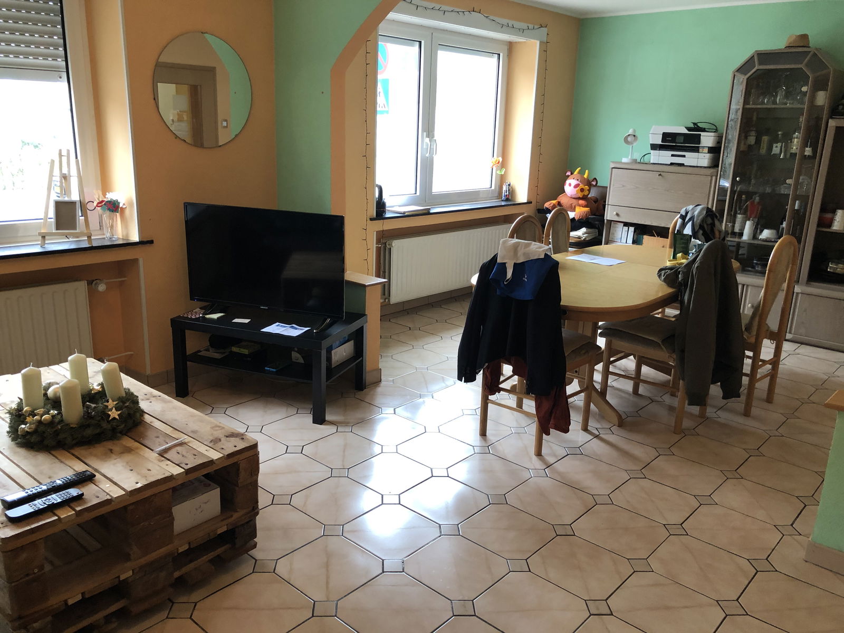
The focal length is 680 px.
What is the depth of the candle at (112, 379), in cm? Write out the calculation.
Opposite edges: (107, 361), (117, 400)
Real size ≈ 14.8 cm
Apparent size = √((117 - 107)² + (400 - 361)²) = 40 px
Depth = focal length · real size / apparent size = 680 · 14.8 / 40 = 251.6 cm
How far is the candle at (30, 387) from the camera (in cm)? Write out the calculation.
Opposite edges: (30, 365), (34, 410)
Real size ≈ 15.9 cm
Apparent size = √((34 - 30)² + (410 - 365)²) = 45 px
Depth = focal length · real size / apparent size = 680 · 15.9 / 45 = 240.3 cm
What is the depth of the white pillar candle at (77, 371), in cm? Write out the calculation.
Opposite edges: (77, 352), (82, 394)
Real size ≈ 15.6 cm
Apparent size = √((82 - 77)² + (394 - 352)²) = 42 px
Depth = focal length · real size / apparent size = 680 · 15.6 / 42 = 252.6 cm
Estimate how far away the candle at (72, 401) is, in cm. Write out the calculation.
Opposite edges: (68, 379), (73, 425)
Real size ≈ 15.7 cm
Apparent size = √((73 - 68)² + (425 - 379)²) = 46 px
Depth = focal length · real size / apparent size = 680 · 15.7 / 46 = 232.1 cm
